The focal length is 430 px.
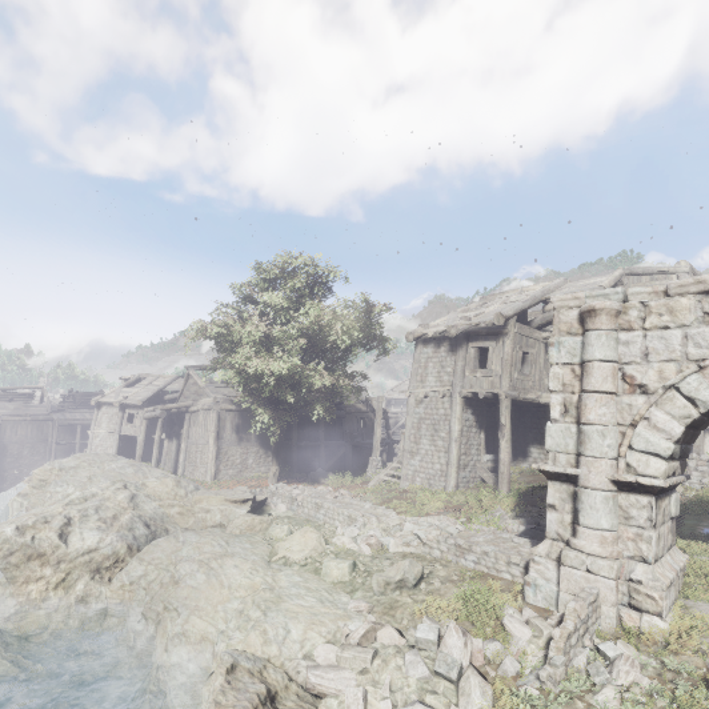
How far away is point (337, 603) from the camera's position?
9.14 meters

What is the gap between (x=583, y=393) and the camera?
8.94 meters

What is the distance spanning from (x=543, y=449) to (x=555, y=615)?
45.7 ft

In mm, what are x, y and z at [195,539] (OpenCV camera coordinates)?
(-4924, 5718, 12585)

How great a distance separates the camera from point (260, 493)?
67.6ft

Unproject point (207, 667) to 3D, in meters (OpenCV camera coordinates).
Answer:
(-3.10, 6.59, 8.44)

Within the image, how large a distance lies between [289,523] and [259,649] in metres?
8.12

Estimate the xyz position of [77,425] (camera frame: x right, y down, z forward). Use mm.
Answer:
(-31930, 8344, 47192)

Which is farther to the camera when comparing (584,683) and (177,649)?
(177,649)

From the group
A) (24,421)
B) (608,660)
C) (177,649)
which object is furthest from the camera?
(24,421)

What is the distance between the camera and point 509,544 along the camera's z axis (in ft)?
36.7

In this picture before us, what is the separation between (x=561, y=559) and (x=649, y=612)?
59.2 inches

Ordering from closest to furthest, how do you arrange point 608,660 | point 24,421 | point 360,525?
point 608,660 → point 360,525 → point 24,421

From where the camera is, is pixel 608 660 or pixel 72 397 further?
pixel 72 397

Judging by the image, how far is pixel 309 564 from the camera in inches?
439

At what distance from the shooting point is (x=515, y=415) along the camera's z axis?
71.6ft

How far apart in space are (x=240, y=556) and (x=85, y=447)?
48230 mm

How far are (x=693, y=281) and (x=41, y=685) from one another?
16121mm

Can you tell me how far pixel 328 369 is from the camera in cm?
2447

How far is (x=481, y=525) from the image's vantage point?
1254 cm

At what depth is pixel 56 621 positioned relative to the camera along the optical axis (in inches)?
412

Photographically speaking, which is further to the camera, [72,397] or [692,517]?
[72,397]

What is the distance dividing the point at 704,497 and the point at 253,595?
14829 mm
